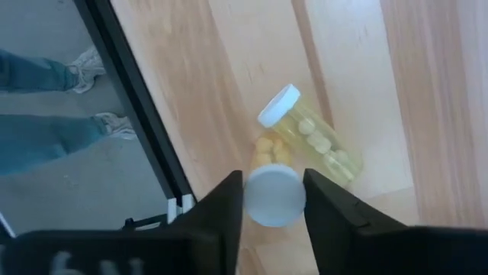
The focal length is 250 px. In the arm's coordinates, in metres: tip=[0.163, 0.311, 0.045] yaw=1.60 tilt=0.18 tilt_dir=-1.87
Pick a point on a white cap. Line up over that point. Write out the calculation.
White cap: pixel (280, 105)
Going straight down, the gripper lands at: (269, 181)
Gap right in the image ≈ 0.002 m
Gap up in the image ≈ 0.028 m
Image right, in the arm's axes = (cos(yaw), sin(yaw)) = (cos(1.60), sin(1.60)) = (-0.029, 1.000)
Image up, in the arm's axes = (-sin(yaw), cos(yaw)) = (-1.000, -0.029)
Move = gap right × image right + gap up × image up = 0.002 × (-0.029, 1.000) + 0.028 × (-1.000, -0.029) = (-0.028, 0.001) m
Target = tip + move = (0.163, 0.311) + (-0.028, 0.001) = (0.135, 0.312) m
Distance to move = √((-0.028)² + 0.001²) = 0.028 m
Lined up already (within 0.02 m)? 0.028 ≥ 0.02, so no
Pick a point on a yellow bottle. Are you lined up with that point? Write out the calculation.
Yellow bottle: pixel (309, 126)
Going straight down, the gripper lands at: (269, 181)
Gap right in the image ≈ 0.019 m
Gap up in the image ≈ 0.012 m
Image right, in the arm's axes = (cos(yaw), sin(yaw)) = (cos(1.60), sin(1.60)) = (-0.029, 1.000)
Image up, in the arm's axes = (-sin(yaw), cos(yaw)) = (-1.000, -0.029)
Move = gap right × image right + gap up × image up = 0.019 × (-0.029, 1.000) + 0.012 × (-1.000, -0.029) = (-0.013, 0.019) m
Target = tip + move = (0.163, 0.311) + (-0.013, 0.019) = (0.150, 0.330) m
Distance to move = √((-0.013)² + 0.019²) = 0.023 m
Lined up (within 0.02 m)? 0.023 ≥ 0.02, so no
